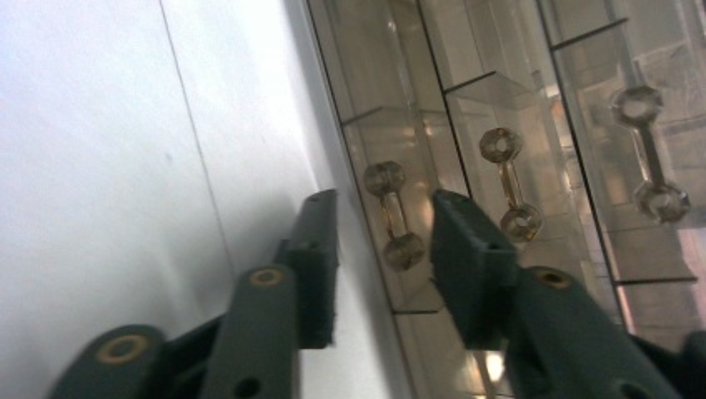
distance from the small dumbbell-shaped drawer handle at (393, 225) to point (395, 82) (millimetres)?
53 mm

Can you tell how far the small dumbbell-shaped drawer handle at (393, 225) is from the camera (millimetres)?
136 mm

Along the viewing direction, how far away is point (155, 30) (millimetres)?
87 mm

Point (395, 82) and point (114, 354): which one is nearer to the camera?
point (114, 354)

